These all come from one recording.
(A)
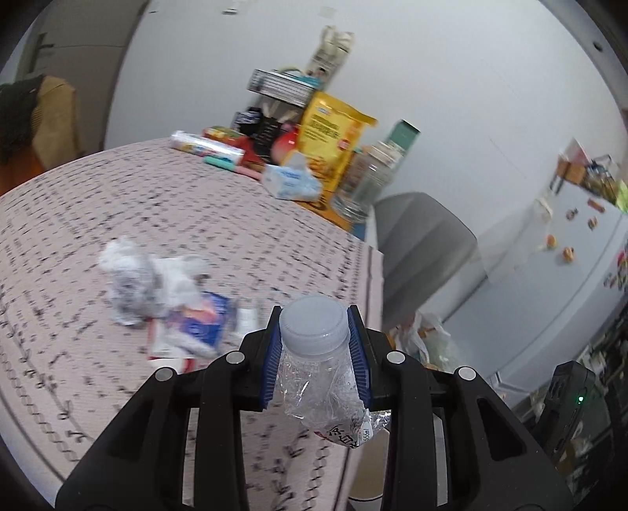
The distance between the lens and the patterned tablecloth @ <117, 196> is 30.1 centimeters.
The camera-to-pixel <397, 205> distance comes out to 95.9 centimeters.
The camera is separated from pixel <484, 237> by 95.0 centimeters.
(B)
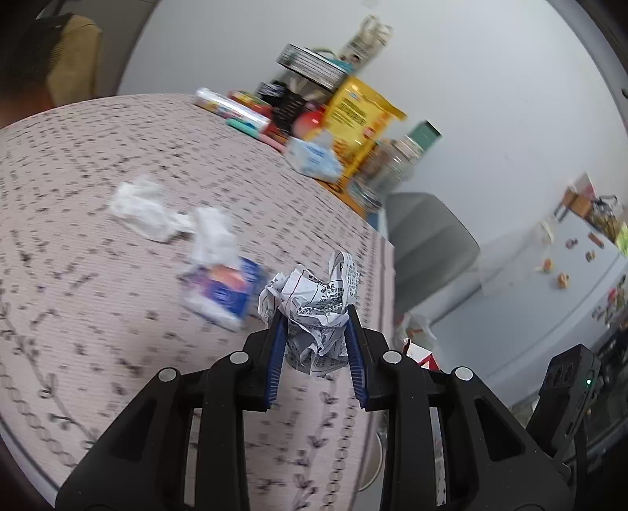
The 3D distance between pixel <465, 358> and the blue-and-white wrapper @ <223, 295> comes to 113.2 centimeters.
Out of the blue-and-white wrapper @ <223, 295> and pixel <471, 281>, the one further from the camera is pixel <471, 281>.
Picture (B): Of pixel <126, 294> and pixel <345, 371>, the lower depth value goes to pixel <126, 294>.
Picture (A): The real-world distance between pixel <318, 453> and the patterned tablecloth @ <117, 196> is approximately 46.1 centimeters.
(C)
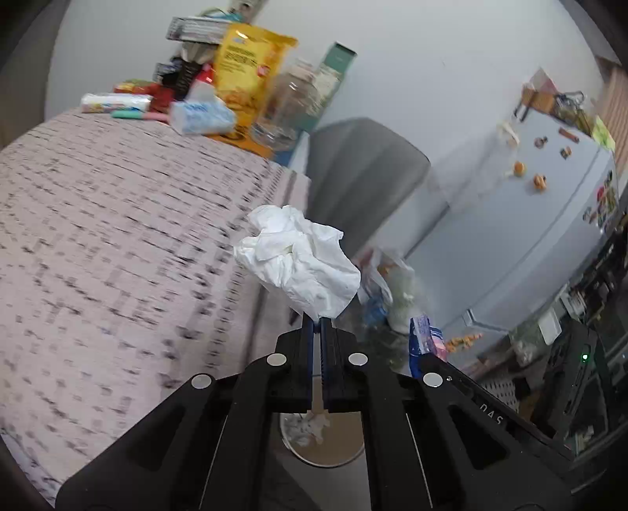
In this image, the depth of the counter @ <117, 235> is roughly 20.1 centimeters.
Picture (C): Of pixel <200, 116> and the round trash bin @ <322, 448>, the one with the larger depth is the round trash bin @ <322, 448>.
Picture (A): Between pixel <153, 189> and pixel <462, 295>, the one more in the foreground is pixel <153, 189>.
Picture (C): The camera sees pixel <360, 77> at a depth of 72.2 centimeters.
